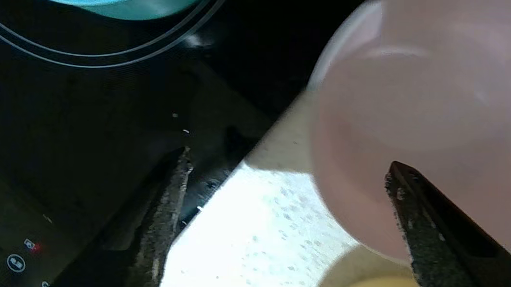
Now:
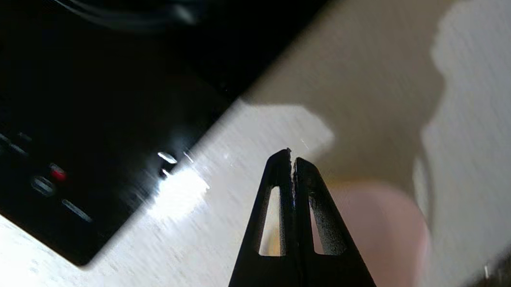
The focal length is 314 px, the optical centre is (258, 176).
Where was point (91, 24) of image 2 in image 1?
[51, 64]
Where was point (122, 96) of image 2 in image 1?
[96, 152]
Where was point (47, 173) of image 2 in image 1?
[23, 249]
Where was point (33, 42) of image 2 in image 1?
out of view
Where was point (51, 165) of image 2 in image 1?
[26, 241]
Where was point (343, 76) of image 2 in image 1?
[402, 103]
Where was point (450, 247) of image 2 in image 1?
out of view
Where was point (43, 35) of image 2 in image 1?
out of view
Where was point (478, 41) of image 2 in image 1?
out of view
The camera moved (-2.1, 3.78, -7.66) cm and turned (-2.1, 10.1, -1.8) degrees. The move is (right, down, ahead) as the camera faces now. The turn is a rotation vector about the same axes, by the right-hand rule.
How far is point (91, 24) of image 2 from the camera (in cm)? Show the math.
Same point in image 1: (51, 64)
Lens distortion: small
Without the rotation = (51, 64) rotated by (2.1, -10.1, 1.8) degrees = (-40, 24)
Parallax in x = -40 - 91 = -131 px
Pixels from centre = -40 - 258 = -298 px
Depth = (focal length × move right - pixels from centre × move ahead) / parallax = (314 × (-2.1) - (-298) × (-7.66)) / (-131) = (-659.4 - 2282.68) / (-131) = -2942.08 / (-131) = 22.5 cm
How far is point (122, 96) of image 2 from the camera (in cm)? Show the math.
Same point in image 1: (96, 152)
Lens distortion: small
Without the rotation = (96, 152) rotated by (2.1, -10.1, 1.8) degrees = (18, 130)
Parallax in x = 18 - 122 = -104 px
Pixels from centre = 18 - 258 = -240 px
Depth = (focal length × move right - pixels from centre × move ahead) / parallax = (314 × (-2.1) - (-240) × (-7.66)) / (-104) = (-659.4 - 1838.4) / (-104) = -2497.8 / (-104) = 24.0 cm
